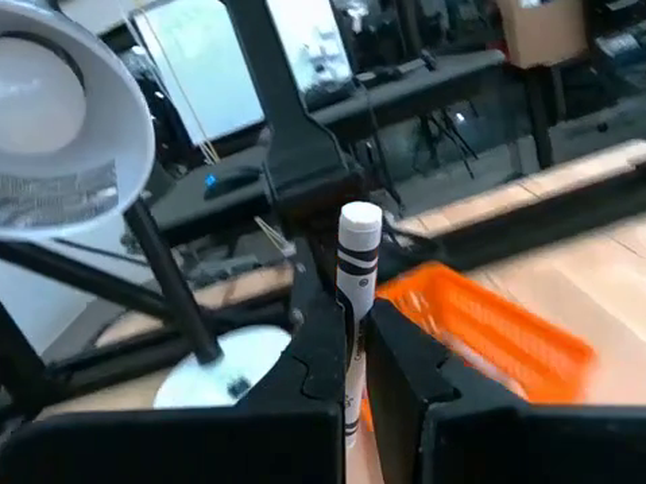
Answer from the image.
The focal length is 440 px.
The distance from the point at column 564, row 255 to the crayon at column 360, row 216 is 14.5 inches.
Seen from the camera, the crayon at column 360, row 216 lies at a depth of 3.7 inches.
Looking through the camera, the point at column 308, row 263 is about 19.8 inches away.
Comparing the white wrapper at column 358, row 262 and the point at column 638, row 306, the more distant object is the point at column 638, row 306.
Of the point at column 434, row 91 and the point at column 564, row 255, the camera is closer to the point at column 564, row 255.
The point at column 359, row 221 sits 3.7 inches from the camera.
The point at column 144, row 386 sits 17.4 inches from the camera.
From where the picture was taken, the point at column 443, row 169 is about 135.6 inches away.
